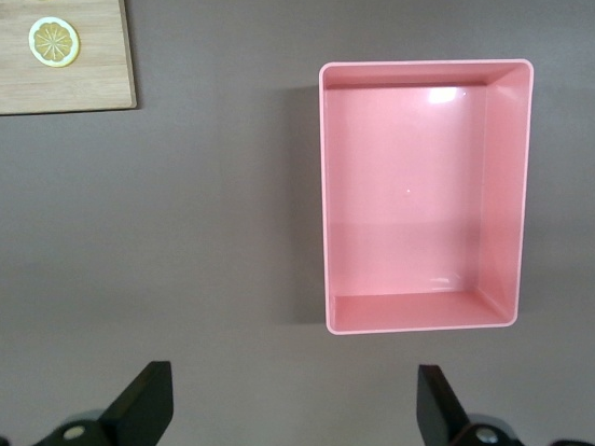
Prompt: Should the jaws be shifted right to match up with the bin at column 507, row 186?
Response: yes

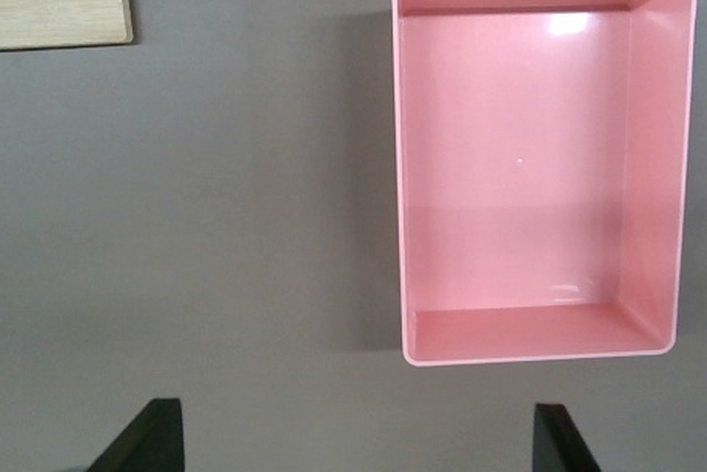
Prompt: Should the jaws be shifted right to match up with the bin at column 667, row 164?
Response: yes

